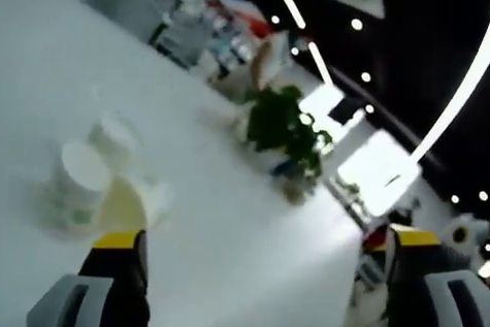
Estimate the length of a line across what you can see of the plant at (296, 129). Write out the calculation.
Real size ~ 30.0 cm
Opposite edges: (253, 105), (324, 145)
Size in pixels = sqrt((324 - 253)**2 + (145 - 105)**2) = 81 px
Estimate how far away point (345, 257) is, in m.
0.749
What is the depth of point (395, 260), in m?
0.074
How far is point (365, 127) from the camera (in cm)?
509.1
